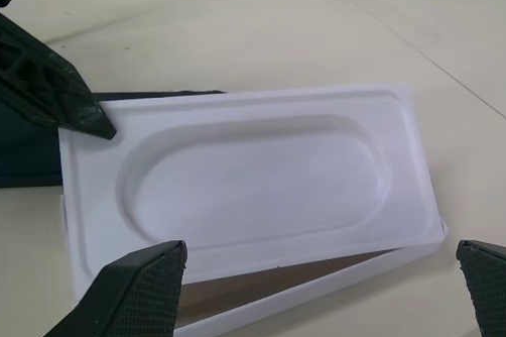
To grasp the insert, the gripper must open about 0.08 m.
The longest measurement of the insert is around 0.16 m.
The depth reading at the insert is 0.18 m.
